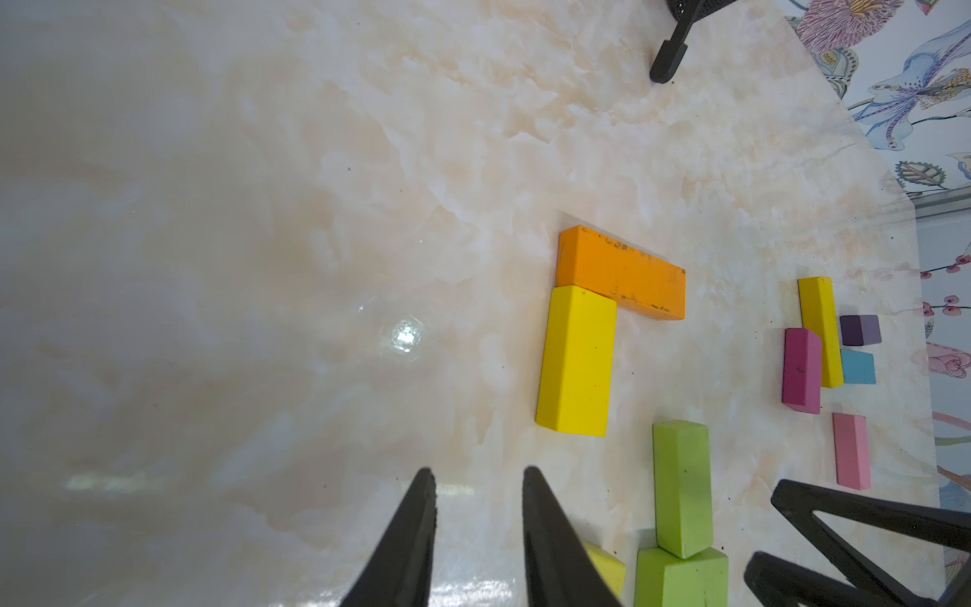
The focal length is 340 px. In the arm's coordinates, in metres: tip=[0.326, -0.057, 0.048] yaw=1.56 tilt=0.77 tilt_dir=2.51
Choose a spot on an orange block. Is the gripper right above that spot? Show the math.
Orange block: at (620, 270)
Going straight down, the gripper lands at: (430, 451)
Error right in the picture ≈ 0.094 m
Error up in the picture ≈ 0.072 m
Picture right, in the arm's axes = (cos(yaw), sin(yaw)) = (cos(1.56), sin(1.56)) = (0.011, 1.000)
Picture up, in the arm's axes = (-sin(yaw), cos(yaw)) = (-1.000, 0.011)
Move = error right · picture right + error up · picture up = 0.094 · (0.011, 1.000) + 0.072 · (-1.000, 0.011) = (-0.071, 0.095) m
Target = tip + move = (0.326, -0.057) + (-0.071, 0.095) = (0.255, 0.038) m
Distance to move = √((-0.071)² + 0.095²) = 0.119 m
Lined up (within 0.02 m)? 0.119 ≥ 0.02, so no
